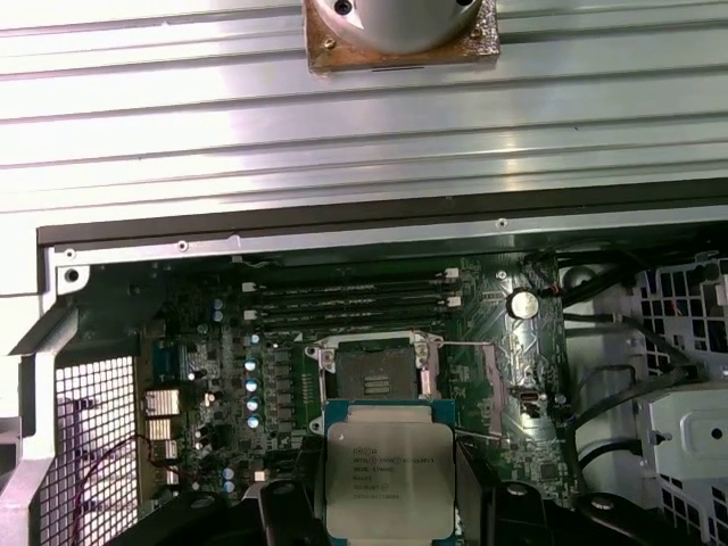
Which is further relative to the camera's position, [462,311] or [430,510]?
[462,311]

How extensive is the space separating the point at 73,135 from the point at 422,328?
0.33 m

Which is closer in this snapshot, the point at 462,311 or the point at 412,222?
the point at 412,222

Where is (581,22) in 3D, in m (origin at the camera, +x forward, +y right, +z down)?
(0.373, 0.183, -0.215)

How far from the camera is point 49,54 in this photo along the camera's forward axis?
37.3 centimetres

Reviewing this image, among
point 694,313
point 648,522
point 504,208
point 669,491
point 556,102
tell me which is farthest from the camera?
point 556,102

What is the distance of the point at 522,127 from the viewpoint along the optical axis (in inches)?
14.48

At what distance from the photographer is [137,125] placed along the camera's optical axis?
371 mm

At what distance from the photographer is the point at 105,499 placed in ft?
0.86

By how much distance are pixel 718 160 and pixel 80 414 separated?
486mm

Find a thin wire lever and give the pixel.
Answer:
[465, 344]

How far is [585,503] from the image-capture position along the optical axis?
0.10 meters

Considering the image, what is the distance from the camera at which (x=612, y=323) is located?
1.146 feet

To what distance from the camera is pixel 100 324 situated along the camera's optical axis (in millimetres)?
237

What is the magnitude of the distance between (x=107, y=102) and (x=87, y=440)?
27.3 cm

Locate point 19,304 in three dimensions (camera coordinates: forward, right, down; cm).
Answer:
(19.4, -15.0, 1.1)

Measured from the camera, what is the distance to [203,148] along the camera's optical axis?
370 millimetres

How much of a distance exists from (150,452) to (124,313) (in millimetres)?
115

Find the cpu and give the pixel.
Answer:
(391, 478)
